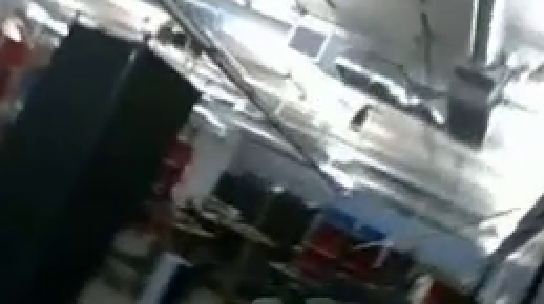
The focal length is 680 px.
Operator: Which sits closer to the camera, the spot at (68,114) or the spot at (479,34), in this frame?
Robot: the spot at (68,114)
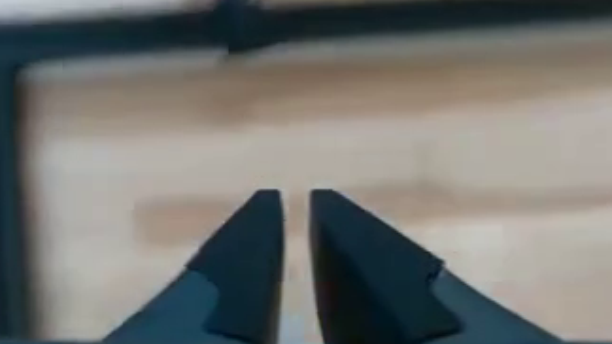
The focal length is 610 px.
Operator: Which sits closer to the camera, the spot at (580,25) or the spot at (42,27), in this frame?
Robot: the spot at (42,27)
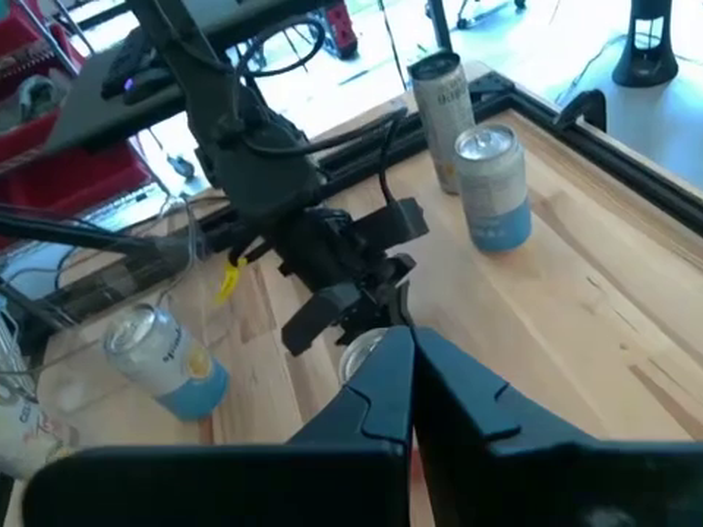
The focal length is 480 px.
Operator: Which sits closer to the camera, the spot at (500,347) or the spot at (103,419), in this frame?
Robot: the spot at (500,347)
